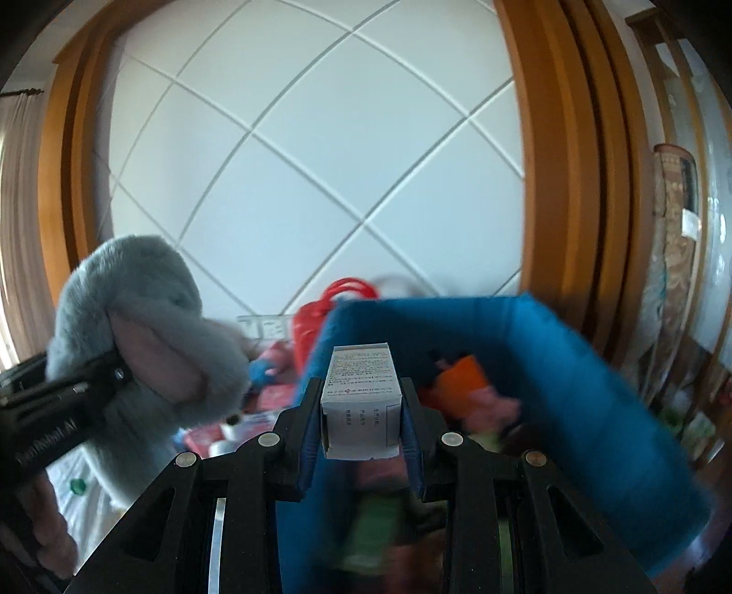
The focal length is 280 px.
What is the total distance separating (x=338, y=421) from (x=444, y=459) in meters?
0.043

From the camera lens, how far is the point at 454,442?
7.4 cm

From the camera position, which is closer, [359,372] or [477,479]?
[477,479]

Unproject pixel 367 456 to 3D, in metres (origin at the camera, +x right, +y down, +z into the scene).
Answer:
(0.003, 0.060, 0.105)

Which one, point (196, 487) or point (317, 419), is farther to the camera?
point (317, 419)

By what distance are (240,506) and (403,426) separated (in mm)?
65

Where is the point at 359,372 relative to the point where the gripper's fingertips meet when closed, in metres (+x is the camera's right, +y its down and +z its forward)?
(-0.001, -0.009, -0.008)

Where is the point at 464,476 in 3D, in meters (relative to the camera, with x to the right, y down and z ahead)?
(0.027, 0.043, 0.061)

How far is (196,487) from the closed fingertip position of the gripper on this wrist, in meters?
0.087

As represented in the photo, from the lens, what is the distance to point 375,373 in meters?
0.120

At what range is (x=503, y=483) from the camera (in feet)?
0.202

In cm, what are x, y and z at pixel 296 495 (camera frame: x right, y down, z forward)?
(-1.8, 5.1, 6.5)

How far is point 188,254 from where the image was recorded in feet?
2.305

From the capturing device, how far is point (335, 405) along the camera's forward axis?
0.326ft

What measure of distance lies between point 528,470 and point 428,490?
2.9cm

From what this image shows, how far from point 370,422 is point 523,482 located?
0.195 feet

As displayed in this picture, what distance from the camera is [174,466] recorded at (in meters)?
0.059

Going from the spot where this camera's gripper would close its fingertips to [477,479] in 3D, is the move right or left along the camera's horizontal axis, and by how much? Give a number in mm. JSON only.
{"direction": "right", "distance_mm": 29}

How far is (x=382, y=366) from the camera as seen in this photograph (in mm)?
125

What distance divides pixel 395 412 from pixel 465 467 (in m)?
0.039

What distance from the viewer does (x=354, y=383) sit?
0.112m

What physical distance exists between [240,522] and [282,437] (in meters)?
0.033

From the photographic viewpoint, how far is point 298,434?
0.082 metres
